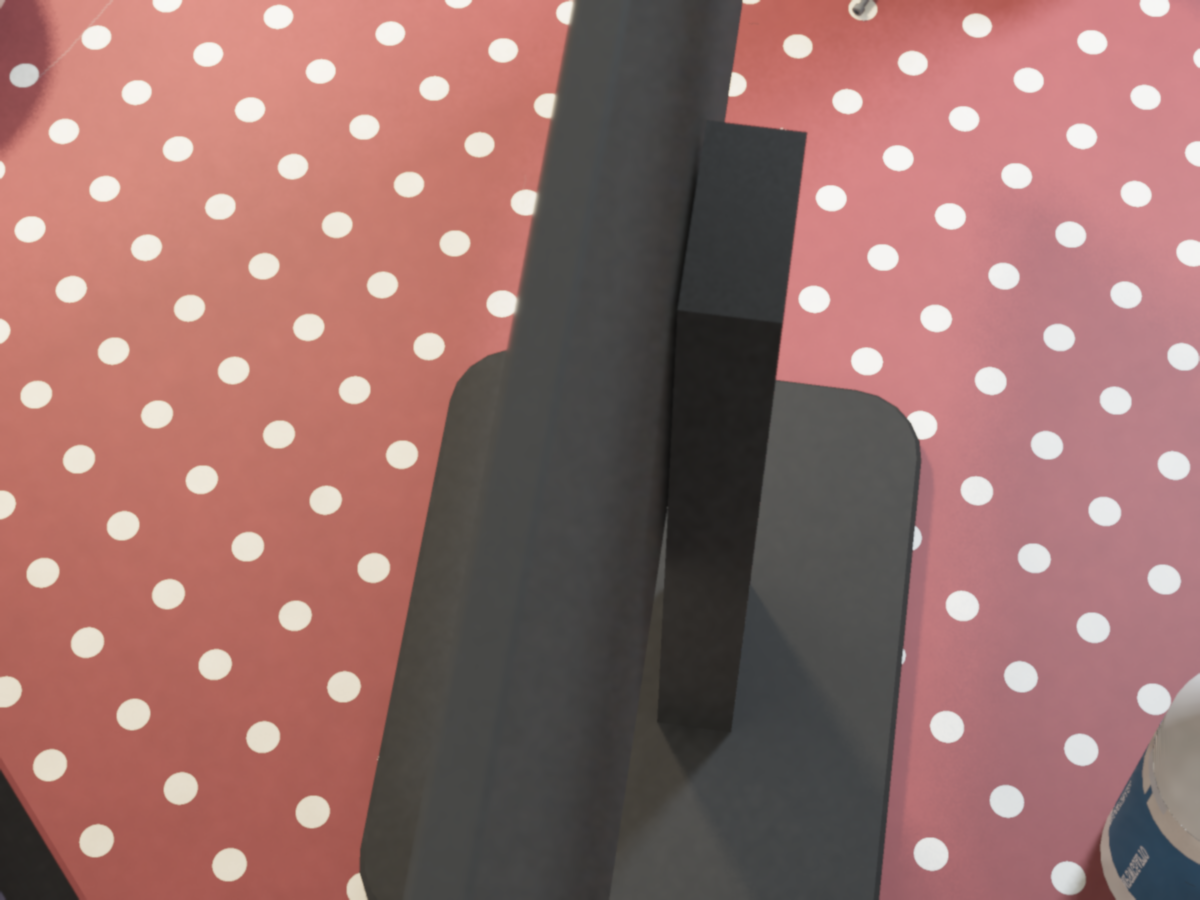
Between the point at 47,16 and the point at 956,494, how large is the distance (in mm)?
406

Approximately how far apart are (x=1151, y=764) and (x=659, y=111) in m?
0.365

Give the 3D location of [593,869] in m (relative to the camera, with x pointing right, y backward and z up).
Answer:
(-0.001, -0.546, -0.095)

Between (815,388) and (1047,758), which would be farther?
(815,388)

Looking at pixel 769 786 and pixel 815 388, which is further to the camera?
pixel 815 388

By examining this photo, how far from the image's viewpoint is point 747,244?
0.581 m

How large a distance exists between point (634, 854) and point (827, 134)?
0.987 ft

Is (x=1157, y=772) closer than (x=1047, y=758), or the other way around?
(x=1157, y=772)

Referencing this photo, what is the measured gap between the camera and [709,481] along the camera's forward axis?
649mm

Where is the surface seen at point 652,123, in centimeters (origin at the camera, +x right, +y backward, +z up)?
(0.9, -41.9, 5.6)

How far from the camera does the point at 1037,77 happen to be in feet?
3.103

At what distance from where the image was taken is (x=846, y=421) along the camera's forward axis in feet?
2.837

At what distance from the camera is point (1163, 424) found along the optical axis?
87.5 centimetres

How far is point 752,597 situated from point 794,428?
0.223 ft

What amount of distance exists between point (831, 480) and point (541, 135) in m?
0.186

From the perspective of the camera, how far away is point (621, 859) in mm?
790

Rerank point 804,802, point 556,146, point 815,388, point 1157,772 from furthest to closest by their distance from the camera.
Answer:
1. point 815,388
2. point 804,802
3. point 1157,772
4. point 556,146

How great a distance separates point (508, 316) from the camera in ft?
2.942

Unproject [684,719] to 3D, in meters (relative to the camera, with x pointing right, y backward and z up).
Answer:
(0.028, -0.806, -0.090)

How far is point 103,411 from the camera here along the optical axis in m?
0.879

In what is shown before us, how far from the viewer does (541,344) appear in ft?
1.025

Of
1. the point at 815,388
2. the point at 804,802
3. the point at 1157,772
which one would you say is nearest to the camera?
the point at 1157,772

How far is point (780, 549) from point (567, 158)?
525 millimetres
